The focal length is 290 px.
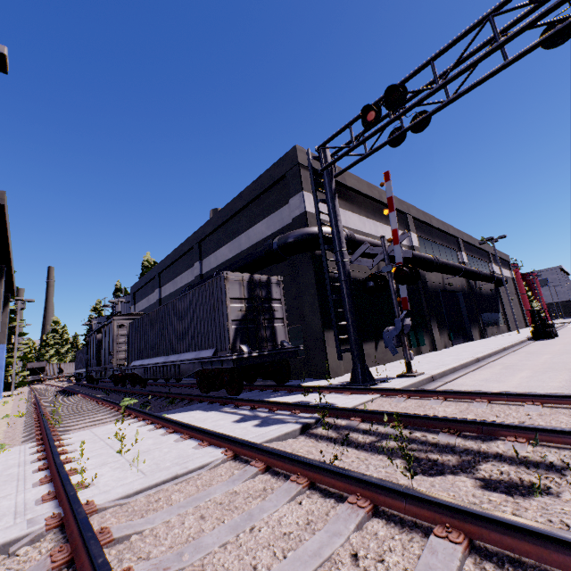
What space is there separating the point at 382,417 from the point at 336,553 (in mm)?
3301

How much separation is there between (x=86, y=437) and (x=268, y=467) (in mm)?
5384

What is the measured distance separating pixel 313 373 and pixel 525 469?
9.35 meters

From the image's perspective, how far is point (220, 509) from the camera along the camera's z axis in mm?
3008

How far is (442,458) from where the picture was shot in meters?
3.75

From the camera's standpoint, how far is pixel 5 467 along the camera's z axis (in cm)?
509

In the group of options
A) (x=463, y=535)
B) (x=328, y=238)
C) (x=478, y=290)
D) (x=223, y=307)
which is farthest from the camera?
(x=478, y=290)

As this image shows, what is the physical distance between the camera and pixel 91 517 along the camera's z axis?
3109 mm

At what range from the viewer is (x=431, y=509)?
92.4 inches

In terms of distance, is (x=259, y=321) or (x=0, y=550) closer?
(x=0, y=550)

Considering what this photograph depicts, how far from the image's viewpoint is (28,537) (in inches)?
111

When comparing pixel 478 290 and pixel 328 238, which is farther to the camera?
pixel 478 290

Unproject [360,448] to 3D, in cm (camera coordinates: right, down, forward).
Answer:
(117, 253, 443)

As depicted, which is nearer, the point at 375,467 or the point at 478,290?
the point at 375,467

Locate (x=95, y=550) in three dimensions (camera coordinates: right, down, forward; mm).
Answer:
(-1445, 2007, 2166)

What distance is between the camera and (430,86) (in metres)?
7.82

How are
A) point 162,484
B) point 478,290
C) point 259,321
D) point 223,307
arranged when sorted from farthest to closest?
point 478,290, point 259,321, point 223,307, point 162,484

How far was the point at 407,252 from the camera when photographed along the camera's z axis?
1031 centimetres

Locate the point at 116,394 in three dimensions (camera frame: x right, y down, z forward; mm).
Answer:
(-10049, 6496, 16969)

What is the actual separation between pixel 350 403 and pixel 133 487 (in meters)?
4.65

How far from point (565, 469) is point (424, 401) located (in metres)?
3.35

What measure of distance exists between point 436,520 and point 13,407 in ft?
79.1

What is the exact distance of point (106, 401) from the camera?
1198cm
